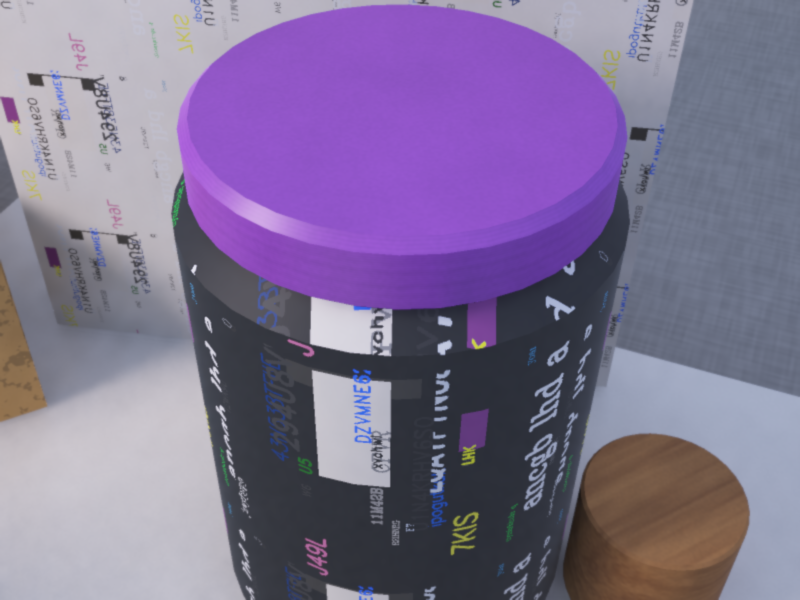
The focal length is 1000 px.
How far is the cylinder at pixel (654, 522) beyond the jar at pixel (399, 297) as seen from the camera?
(1) 74 mm
(2) 113 mm
(1) 74 mm
If I'm looking through this camera, how far away is the spot at pixel (305, 203)?
(1) 155 mm
(2) 333 mm
(3) 72 mm
(1) 155 mm
Tell me by how much the spot at pixel (39, 21) is farther from the camera than the spot at pixel (283, 443).
(1) 68 mm
(2) 279 mm
(3) 108 mm
(4) 174 mm
(1) 68 mm
